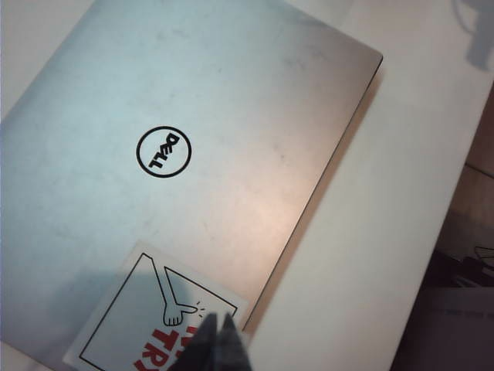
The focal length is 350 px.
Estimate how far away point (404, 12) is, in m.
0.33
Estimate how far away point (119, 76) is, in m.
0.27
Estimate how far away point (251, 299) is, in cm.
24.8
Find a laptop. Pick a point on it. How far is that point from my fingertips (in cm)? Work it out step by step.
Where the fingertips would meet: pixel (219, 327), depth ≈ 9.5 cm
Laptop: pixel (193, 138), depth ≈ 26.6 cm
Ahead = object depth - fingertip depth = 26.6 - 9.5 = 17.1 cm
Right of the fingertips ≈ -3.6 cm
Down from the fingertips ≈ -7.4 cm
Distance = sqrt(ahead^2 + right^2 + down^2) = sqrt(17.1^2 + (-3.6)^2 + (-7.4)^2) = 19.0 cm
